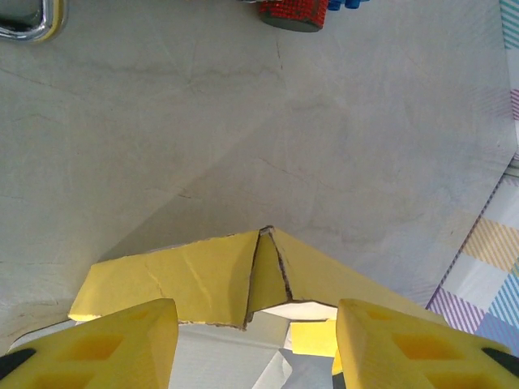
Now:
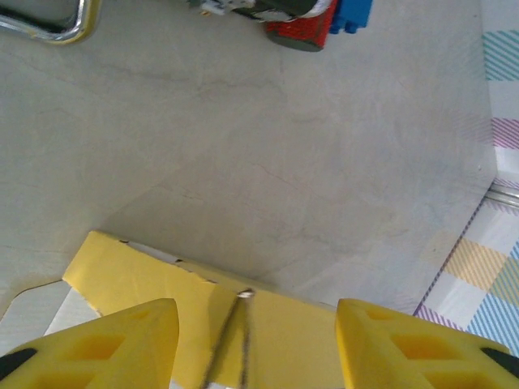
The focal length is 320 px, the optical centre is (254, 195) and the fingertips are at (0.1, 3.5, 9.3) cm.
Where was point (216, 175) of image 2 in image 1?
[215, 172]
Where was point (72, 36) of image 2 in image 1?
[40, 34]
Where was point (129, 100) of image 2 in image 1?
[113, 99]
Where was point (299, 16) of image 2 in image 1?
out of view
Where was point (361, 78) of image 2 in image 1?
[366, 57]
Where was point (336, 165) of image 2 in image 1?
[343, 152]
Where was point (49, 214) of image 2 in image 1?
[40, 225]
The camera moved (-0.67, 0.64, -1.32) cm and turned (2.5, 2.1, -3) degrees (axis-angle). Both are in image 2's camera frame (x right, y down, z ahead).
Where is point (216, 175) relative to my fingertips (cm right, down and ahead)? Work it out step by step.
Same point in image 1: (215, 172)
Lens distortion: small
Corrected for the turn = (215, 172) rotated by (-2.5, -2.1, 3) degrees = (204, 184)
Disparity in x = 204 − 216 = -12 px
Pixels from centre = 204 − 254 = -50 px
Depth = (focal length × move right − pixels from centre × move ahead) ÷ disparity = (320 × (-0.67) − (-50) × (-1.32)) ÷ (-12) = (-214.4 − 66) ÷ (-12) = -280.4 ÷ (-12) = 23.4 cm
Right of the camera = (x − centre x) × depth ÷ focal length = (216 − 254) × 23.4 ÷ 320 = -2.8 cm
Down from the camera = (y − centre y) × depth ÷ focal length = (175 − 195) × 23.4 ÷ 320 = -1.5 cm
Offset = (right, down, depth) − fingertips = (-2.8, -1.5, 23.4) − (0.1, 3.5, 9.3) = (-2.9, -5.0, 14.1) cm
If I closed now, would that point be between the fingertips? no
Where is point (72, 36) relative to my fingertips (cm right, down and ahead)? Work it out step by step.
Same point in image 1: (40, 34)
Lens distortion: small
Corrected for the turn = (40, 34) rotated by (-2.5, -2.1, 3) degrees = (36, 36)
Disparity in x = 36 − 72 = -36 px
Pixels from centre = 36 − 254 = -218 px
Depth = (focal length × move right − pixels from centre × move ahead) ÷ disparity = (320 × (-0.67) − (-218) × (-1.32)) ÷ (-36) = (-214.4 − 287.76) ÷ (-36) = -502.16 ÷ (-36) = 13.9 cm
Right of the camera = (x − centre x) × depth ÷ focal length = (72 − 254) × 13.9 ÷ 320 = -7.9 cm
Down from the camera = (y − centre y) × depth ÷ focal length = (36 − 195) × 13.9 ÷ 320 = -6.9 cm
Offset = (right, down, depth) − fingertips = (-7.9, -6.9, 13.9) − (0.1, 3.5, 9.3) = (-8.0, -10.4, 4.6) cm
If I closed now, would that point be between the fingertips? no
